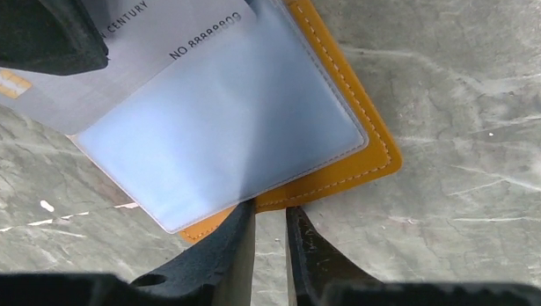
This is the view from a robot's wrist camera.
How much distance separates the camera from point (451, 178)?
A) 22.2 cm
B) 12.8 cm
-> B)
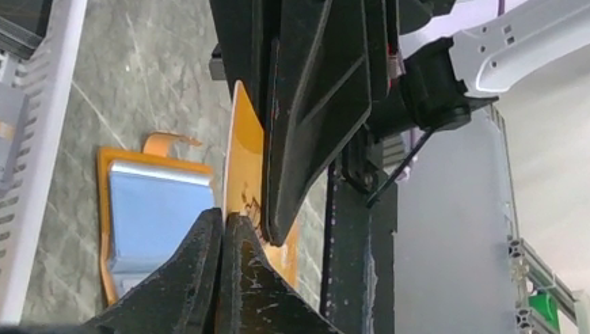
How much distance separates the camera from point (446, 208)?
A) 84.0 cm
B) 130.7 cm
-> A)
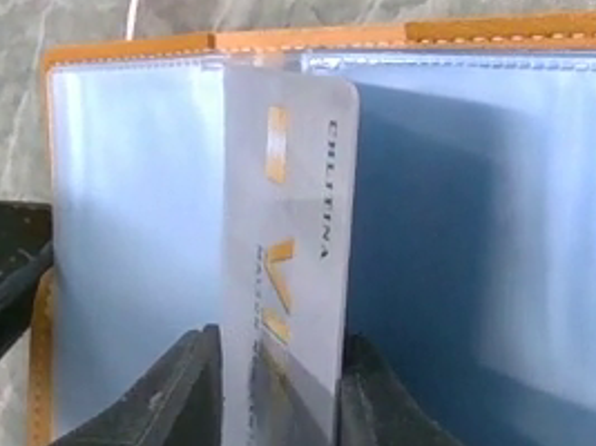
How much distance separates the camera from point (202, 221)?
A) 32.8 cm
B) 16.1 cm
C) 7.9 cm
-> B)
